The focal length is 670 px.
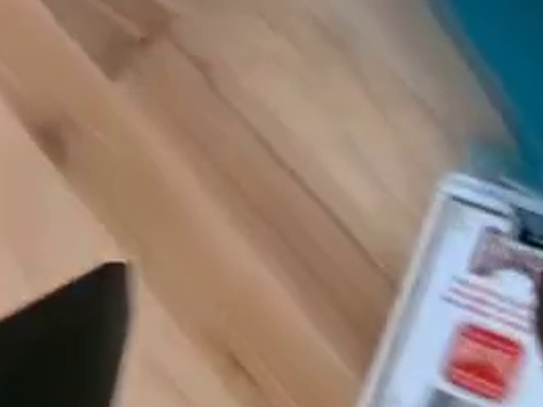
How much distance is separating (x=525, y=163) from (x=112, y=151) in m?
0.165

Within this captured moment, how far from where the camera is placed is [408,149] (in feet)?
0.813

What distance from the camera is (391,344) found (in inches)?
9.06

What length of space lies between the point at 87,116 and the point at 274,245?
100mm

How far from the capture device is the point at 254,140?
26.5cm

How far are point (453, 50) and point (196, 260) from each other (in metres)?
0.129

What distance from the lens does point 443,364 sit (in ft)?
0.737

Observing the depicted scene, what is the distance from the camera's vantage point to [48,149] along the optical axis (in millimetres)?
292

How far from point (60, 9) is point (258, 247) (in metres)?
0.138

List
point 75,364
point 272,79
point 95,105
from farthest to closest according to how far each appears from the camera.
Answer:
point 95,105, point 272,79, point 75,364

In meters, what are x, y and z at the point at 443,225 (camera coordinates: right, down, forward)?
(0.058, 0.007, 0.225)

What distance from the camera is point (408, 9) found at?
24.8cm

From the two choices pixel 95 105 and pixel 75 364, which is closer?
pixel 75 364

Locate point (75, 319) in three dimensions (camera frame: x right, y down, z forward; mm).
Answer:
(-25, 15, 85)

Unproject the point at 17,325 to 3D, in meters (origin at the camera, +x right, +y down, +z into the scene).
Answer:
(-0.031, 0.015, 0.081)

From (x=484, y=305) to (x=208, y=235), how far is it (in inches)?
4.30

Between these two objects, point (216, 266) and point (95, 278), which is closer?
point (95, 278)

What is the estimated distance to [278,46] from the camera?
0.861 feet

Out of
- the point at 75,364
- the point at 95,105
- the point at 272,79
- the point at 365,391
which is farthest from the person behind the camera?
the point at 95,105

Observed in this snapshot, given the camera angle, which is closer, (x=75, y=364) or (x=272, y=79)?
(x=75, y=364)

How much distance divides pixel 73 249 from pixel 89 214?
0.056ft

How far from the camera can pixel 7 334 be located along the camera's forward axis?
79 mm

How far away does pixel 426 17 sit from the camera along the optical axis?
9.70 inches
